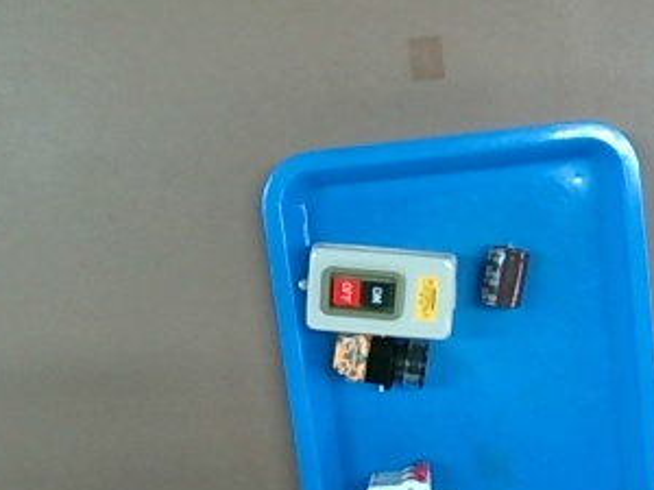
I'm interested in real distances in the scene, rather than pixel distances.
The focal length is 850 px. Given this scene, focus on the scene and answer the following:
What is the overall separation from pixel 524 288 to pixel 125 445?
319 millimetres

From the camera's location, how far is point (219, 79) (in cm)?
62.8

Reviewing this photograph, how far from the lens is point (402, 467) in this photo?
623mm

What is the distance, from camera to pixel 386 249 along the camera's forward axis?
0.617 m

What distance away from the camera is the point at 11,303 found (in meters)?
0.655

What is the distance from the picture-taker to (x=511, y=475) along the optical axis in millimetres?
613

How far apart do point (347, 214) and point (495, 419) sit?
187 mm

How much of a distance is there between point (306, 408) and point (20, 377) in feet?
0.711

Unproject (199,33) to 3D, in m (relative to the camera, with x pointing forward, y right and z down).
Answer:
(0.629, -0.086, -0.147)

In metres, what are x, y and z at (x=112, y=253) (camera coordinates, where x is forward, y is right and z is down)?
(0.644, -0.152, 0.008)

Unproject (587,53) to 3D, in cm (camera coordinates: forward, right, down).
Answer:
(59.4, 18.5, -13.7)

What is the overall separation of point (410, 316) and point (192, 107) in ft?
0.714

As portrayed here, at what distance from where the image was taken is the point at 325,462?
606mm

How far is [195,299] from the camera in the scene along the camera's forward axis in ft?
2.093

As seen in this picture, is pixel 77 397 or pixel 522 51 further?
pixel 77 397

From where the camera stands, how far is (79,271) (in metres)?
0.648

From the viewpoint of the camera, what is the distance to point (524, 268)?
0.585m

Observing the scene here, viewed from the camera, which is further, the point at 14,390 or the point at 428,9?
the point at 14,390

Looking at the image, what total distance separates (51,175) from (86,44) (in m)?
0.095

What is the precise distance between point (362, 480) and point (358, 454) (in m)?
0.020
